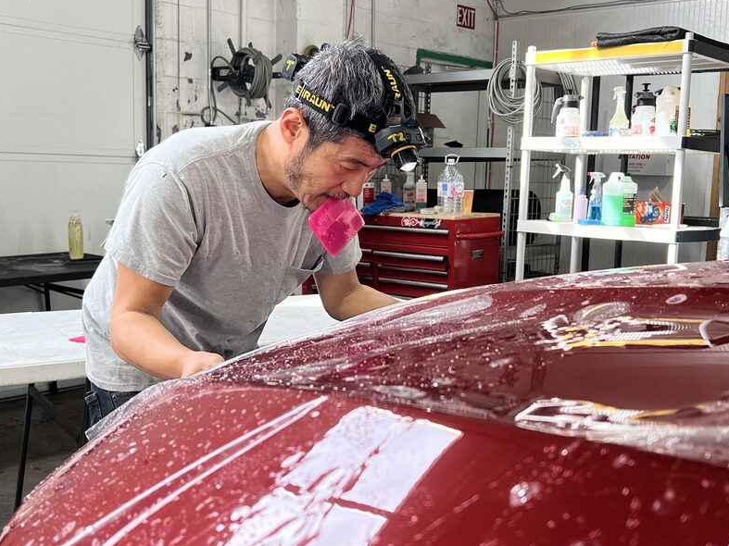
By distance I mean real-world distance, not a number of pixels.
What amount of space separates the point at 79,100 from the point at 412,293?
2.30 meters

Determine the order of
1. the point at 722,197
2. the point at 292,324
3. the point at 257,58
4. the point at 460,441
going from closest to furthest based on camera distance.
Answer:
the point at 460,441 < the point at 292,324 < the point at 722,197 < the point at 257,58

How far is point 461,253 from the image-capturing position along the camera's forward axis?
197 inches

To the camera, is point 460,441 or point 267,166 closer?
point 460,441

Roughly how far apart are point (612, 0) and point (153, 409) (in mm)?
7607

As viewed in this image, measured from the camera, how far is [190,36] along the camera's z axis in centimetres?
535

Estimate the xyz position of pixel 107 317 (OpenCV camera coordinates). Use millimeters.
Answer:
(-509, 89, 1629)

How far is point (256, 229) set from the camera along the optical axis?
1.60 meters

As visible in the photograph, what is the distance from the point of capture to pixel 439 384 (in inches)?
18.5

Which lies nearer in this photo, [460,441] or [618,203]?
[460,441]

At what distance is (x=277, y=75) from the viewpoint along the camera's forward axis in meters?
5.72

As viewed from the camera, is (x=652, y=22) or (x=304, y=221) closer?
(x=304, y=221)

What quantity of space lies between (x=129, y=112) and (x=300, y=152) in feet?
12.8

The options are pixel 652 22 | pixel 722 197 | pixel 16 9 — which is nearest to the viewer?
pixel 722 197

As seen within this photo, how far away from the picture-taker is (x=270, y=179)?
1582mm

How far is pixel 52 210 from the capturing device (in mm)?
4726

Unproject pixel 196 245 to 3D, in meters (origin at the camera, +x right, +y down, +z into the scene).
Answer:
(-0.31, -0.05, 1.52)

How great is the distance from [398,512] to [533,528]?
0.22 feet

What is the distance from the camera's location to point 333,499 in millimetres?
404

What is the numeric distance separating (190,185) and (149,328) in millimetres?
278

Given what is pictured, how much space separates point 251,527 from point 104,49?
4.93 meters

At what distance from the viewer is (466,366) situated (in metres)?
0.51

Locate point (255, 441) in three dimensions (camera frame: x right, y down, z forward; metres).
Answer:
(-0.06, 0.10, 0.46)
